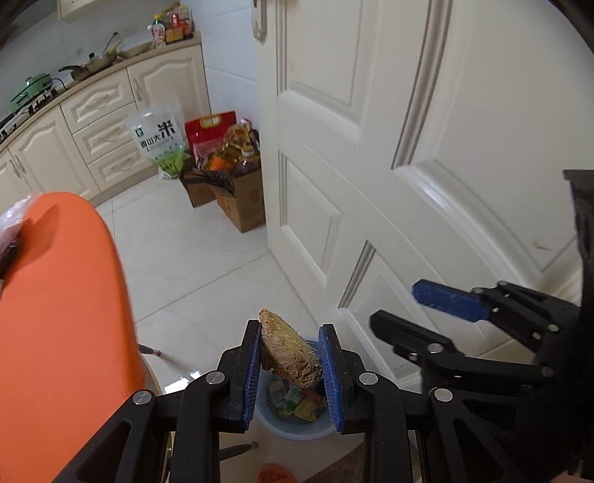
Judging by eye, point (199, 126) is 102 cm from the camera.
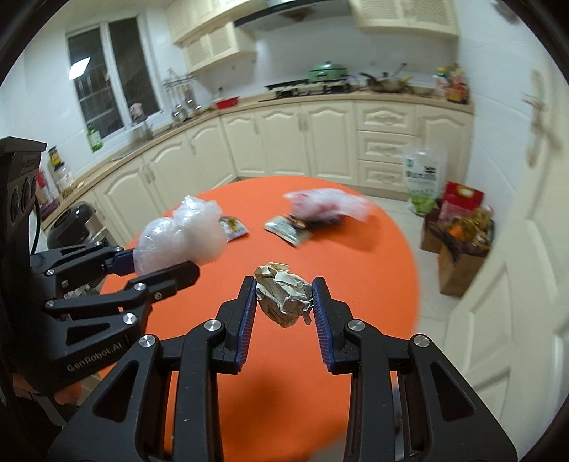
Judging by eye, point (213, 127) is 171 cm from the camera.
